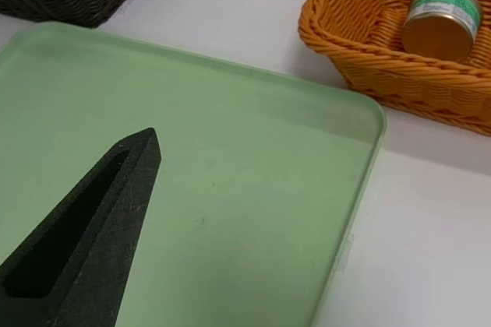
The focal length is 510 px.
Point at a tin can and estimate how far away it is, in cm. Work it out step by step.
Position in the image: (444, 12)
Edge pixels: (408, 13), (477, 29)
Size in the image = sqrt((477 - 408)^2 + (29 - 13)^2) = 71 px
Actual size ≈ 5.9 cm
Distance = focal length * actual size / size in the image = 510 * 5.9 / 71 = 42.4 cm
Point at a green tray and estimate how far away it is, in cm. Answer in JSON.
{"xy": [270, 136], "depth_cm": 43.7}
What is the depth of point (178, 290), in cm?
35.2
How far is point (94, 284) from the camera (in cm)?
8.9
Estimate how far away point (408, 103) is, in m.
0.44
